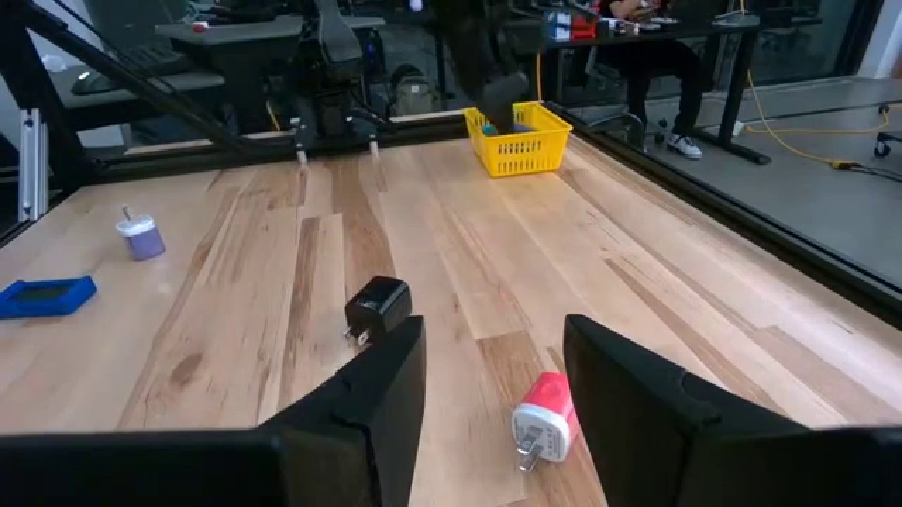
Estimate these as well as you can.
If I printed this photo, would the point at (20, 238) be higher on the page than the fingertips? Yes.
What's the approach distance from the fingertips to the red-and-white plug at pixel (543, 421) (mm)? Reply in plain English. 82 mm or so.
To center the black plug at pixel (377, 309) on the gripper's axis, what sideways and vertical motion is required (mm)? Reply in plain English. Shift 66 mm to the left and 87 mm down.
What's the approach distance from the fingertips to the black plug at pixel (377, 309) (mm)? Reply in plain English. 180 mm or so.
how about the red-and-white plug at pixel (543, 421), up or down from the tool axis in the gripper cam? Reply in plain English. Needs to go down.
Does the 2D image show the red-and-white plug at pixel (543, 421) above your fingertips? No.
